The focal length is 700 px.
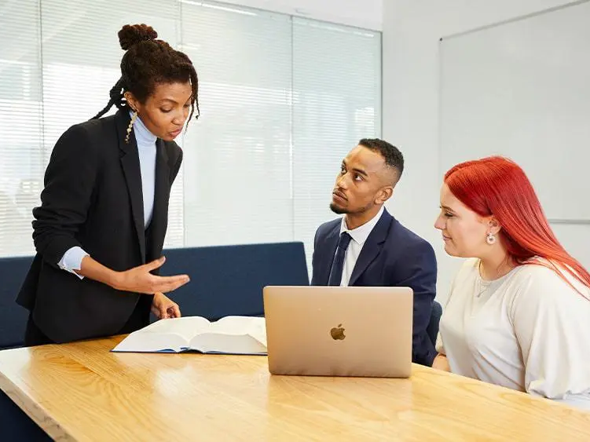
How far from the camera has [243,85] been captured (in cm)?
484

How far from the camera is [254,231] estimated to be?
4888mm

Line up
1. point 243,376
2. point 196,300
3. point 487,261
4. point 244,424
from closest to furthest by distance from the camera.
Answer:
point 244,424 < point 243,376 < point 487,261 < point 196,300

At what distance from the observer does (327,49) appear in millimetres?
5283

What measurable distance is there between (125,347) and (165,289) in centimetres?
20

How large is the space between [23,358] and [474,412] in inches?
44.8

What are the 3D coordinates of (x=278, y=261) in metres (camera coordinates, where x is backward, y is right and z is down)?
(-4.56, -0.11, 0.26)

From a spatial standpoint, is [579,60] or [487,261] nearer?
[487,261]

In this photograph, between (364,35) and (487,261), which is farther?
(364,35)

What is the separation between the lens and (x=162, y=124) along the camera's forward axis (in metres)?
2.00

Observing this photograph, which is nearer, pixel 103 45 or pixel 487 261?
pixel 487 261

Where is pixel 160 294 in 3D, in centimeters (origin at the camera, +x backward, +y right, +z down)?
(-220, -42, 23)

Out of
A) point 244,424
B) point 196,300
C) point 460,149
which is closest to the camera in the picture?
point 244,424

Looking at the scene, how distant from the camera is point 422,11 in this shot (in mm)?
5321

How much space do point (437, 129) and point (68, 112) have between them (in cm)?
265

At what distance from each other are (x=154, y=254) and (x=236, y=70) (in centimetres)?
290

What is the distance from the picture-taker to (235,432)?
1249 mm

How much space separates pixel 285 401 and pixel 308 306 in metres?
0.23

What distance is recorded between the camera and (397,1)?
5.51 meters

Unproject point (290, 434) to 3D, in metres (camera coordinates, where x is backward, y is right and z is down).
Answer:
(-1.24, -0.01, 0.38)

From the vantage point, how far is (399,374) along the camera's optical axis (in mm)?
1626

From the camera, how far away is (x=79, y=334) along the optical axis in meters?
2.00

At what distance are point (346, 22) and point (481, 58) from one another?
1087 millimetres
